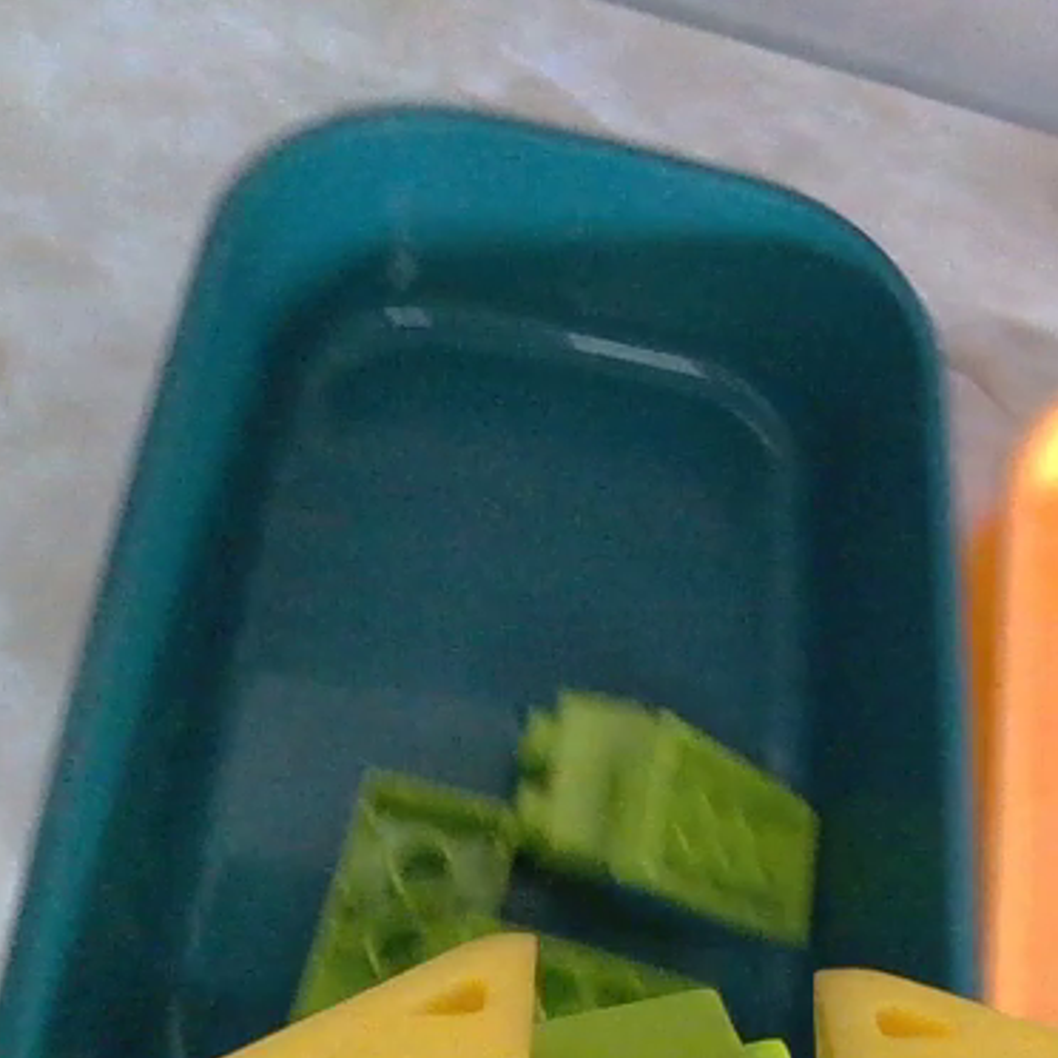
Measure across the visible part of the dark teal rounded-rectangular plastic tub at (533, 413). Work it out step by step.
Actual size ≈ 16.8 cm
Opposite edges: (84, 657), (955, 595)
Size in pixels = √((955 − 84)² + (657 − 595)²) = 873 px
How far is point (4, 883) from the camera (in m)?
0.231
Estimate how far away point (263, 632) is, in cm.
25.9
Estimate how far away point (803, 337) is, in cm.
29.2
